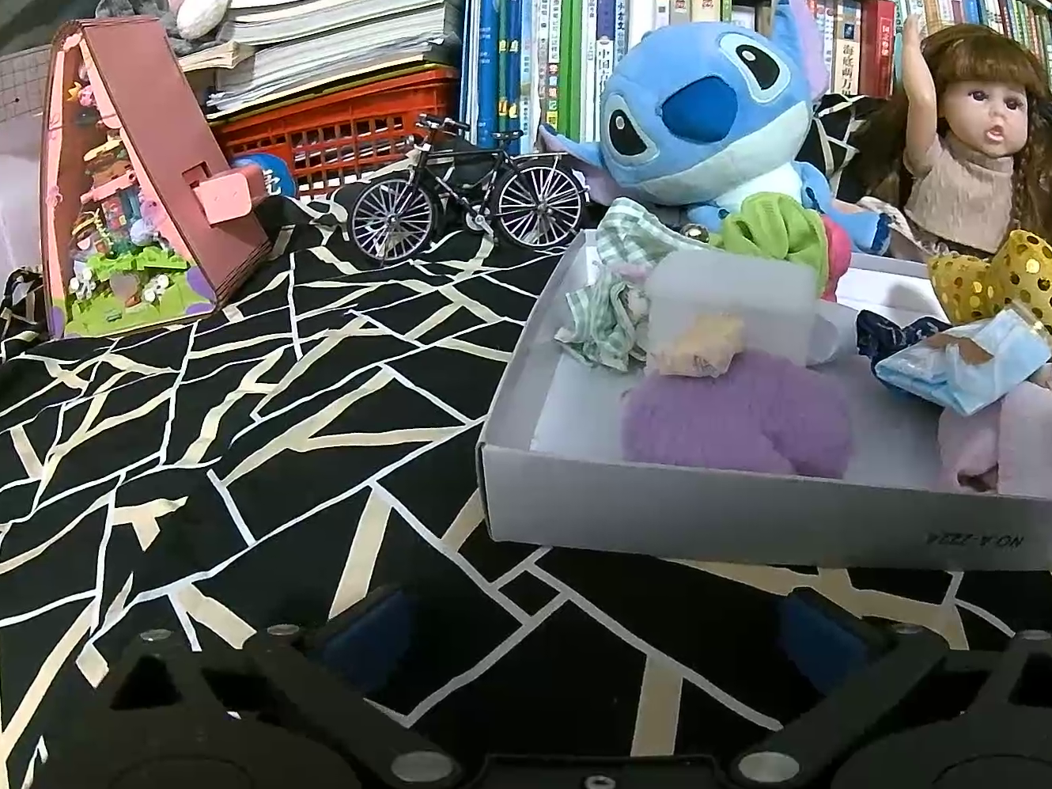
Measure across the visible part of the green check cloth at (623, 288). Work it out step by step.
Physical size ≈ 7.1 cm
Opposite edges: (586, 362), (658, 219)
Size in pixels = √((658 − 586)² + (362 − 219)²) = 160 px
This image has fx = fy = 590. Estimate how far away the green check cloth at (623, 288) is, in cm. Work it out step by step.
Depth = focal length × physical size ÷ size in pixels = 590 × 7.1 ÷ 160 = 26.2 cm
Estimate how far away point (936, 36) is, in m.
0.309
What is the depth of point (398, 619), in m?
0.128
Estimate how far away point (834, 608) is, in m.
0.116
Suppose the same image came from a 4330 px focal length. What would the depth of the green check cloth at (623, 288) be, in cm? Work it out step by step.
Depth = focal length × physical size ÷ size in pixels = 4330 × 7.1 ÷ 160 = 192.1 cm
